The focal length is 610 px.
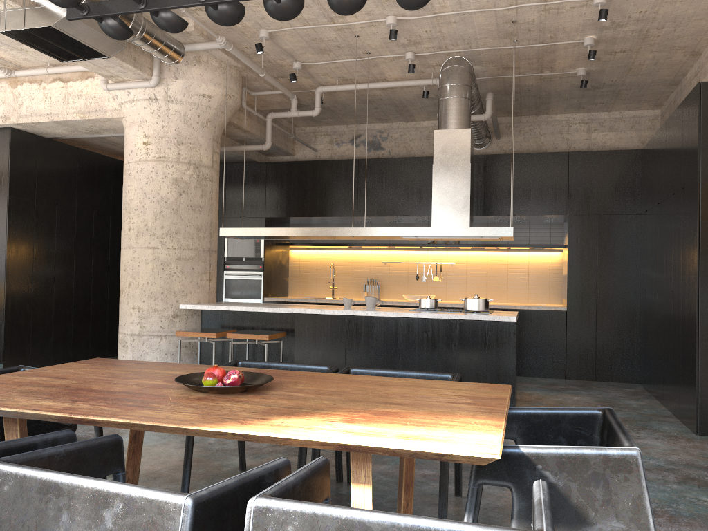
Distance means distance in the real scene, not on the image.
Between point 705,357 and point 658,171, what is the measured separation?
2514 millimetres

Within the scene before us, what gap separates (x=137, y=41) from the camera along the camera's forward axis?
5.36 meters

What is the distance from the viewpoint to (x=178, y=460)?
164 inches

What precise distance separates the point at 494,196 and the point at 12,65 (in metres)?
6.18

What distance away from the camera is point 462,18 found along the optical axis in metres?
5.90

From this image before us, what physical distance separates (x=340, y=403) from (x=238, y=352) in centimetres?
446

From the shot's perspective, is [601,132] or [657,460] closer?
[657,460]

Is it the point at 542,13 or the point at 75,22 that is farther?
the point at 542,13

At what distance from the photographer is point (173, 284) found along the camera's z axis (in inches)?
263

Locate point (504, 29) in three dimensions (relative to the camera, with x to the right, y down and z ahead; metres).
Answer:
(1.51, -2.36, 6.14)

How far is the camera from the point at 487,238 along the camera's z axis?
241 inches

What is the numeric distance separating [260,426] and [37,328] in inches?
273

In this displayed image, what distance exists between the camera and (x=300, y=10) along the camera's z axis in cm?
290

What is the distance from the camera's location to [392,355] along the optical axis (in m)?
5.94

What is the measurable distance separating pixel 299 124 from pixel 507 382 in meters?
6.11

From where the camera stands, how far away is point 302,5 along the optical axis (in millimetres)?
2887

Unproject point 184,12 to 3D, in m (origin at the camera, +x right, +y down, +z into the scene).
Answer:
(-1.49, -2.23, 5.41)

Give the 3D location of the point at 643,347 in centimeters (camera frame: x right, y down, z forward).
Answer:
(359, 102, 761)

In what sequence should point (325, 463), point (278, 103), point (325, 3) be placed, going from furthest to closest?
point (278, 103) → point (325, 3) → point (325, 463)

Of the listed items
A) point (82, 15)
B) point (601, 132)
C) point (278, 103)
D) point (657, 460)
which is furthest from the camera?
point (601, 132)

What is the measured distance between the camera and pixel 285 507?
1.42 m

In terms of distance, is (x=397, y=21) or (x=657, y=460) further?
(x=397, y=21)

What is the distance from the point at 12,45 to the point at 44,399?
552cm
